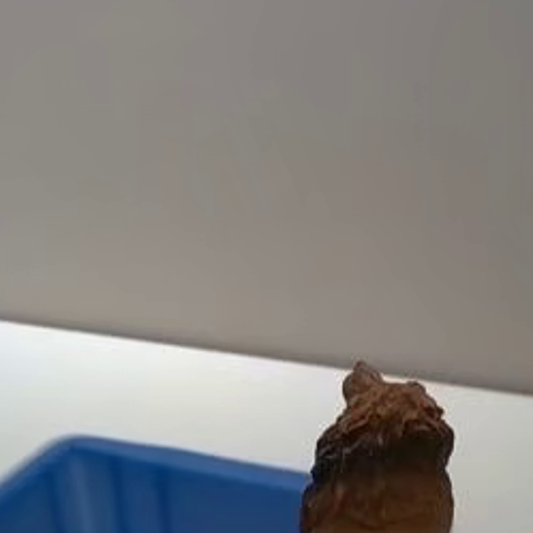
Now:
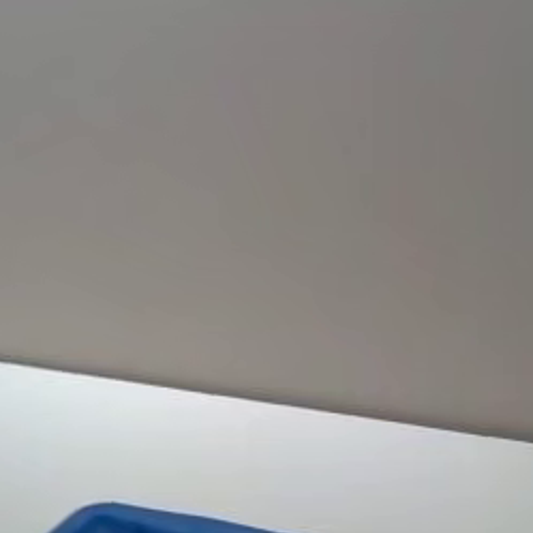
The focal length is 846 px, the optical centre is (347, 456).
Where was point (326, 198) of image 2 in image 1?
[299, 151]
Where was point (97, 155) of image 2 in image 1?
[73, 109]
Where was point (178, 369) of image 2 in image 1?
[156, 323]
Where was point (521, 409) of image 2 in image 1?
[489, 361]
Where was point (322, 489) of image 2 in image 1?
[294, 435]
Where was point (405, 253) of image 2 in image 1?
[376, 206]
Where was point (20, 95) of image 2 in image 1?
out of view
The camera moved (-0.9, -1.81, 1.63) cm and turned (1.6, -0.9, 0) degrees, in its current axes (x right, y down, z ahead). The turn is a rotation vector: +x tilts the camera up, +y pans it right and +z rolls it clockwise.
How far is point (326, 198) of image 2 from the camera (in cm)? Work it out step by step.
In image 1: (299, 151)
Lens distortion: small
Corrected for the turn = (299, 151) rotated by (-1.6, 0.9, 0) degrees = (313, 178)
Disparity in y = 178 − 198 = -20 px
Pixels from centre = 178 − 456 = -278 px
Depth = (focal length × move down − pixels from centre × move ahead) / disparity = (846 × (-1.81) − (-278) × 1.63) / (-20) = (-1531.26 − (-453.14)) / (-20) = -1078.12 / (-20) = 53.9 cm
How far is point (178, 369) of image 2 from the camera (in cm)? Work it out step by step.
In image 1: (156, 323)
Lens distortion: small
Corrected for the turn = (156, 323) rotated by (-1.6, 0.9, 0) degrees = (171, 348)
Disparity in y = 348 − 369 = -21 px
Pixels from centre = 348 − 456 = -108 px
Depth = (focal length × move down − pixels from centre × move ahead) / disparity = (846 × (-1.81) − (-108) × 1.63) / (-21) = (-1531.26 − (-176.04)) / (-21) = -1355.22 / (-21) = 64.5 cm
